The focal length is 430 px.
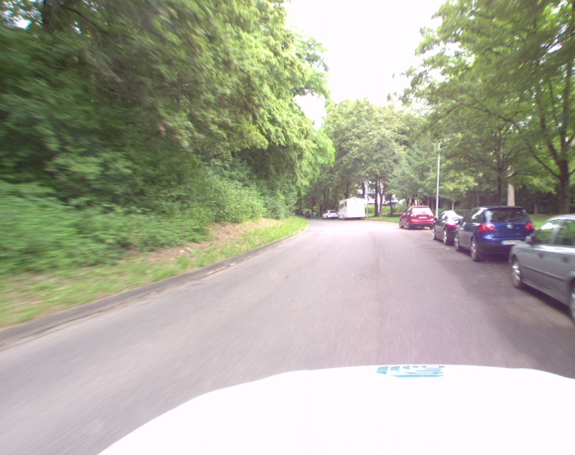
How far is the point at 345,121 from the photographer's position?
51933 millimetres

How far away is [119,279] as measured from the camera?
8900 mm

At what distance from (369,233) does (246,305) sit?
682 inches

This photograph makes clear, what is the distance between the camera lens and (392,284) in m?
8.13

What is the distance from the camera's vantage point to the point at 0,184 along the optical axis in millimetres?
10444

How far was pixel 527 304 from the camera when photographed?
585 cm

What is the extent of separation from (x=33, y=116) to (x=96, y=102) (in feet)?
7.39

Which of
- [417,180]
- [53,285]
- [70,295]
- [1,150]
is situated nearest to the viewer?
[70,295]

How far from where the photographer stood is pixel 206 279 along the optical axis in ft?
32.6

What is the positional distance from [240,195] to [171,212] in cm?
967

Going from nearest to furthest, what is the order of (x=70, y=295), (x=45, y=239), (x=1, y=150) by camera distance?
(x=70, y=295), (x=45, y=239), (x=1, y=150)

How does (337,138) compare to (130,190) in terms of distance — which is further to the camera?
(337,138)

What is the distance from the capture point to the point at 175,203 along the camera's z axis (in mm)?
14528

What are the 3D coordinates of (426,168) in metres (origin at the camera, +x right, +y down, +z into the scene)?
(12.71, -5.24, 36.91)

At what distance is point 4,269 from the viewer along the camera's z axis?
310 inches

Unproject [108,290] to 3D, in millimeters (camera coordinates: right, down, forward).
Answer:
(-2694, 984, 8036)

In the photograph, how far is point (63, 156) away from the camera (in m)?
11.3

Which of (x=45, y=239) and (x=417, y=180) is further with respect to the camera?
(x=417, y=180)

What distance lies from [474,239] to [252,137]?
9.03 meters

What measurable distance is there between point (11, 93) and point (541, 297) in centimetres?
1354

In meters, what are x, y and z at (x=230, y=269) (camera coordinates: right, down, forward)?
(-1.21, 1.01, 11.39)

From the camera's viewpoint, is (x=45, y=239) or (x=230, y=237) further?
(x=230, y=237)

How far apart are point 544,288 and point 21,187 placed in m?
10.5
